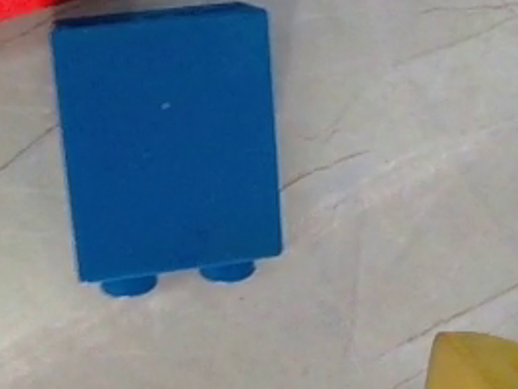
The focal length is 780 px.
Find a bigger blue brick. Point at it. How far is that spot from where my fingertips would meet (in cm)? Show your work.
Where the fingertips would meet: pixel (185, 374), depth ≈ 9.3 cm
Bigger blue brick: pixel (165, 96), depth ≈ 11.3 cm
Forward = object depth - fingertip depth = 11.3 - 9.3 = 2.0 cm
Right of the fingertips ≈ -0.3 cm
Down from the fingertips ≈ -3.3 cm
Distance = √(forward² + right² + down²) = √(2.0² + (-0.3)² + (-3.3)²) = 3.9 cm
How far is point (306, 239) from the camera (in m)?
0.136
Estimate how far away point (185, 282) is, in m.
0.134
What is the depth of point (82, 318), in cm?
13.2
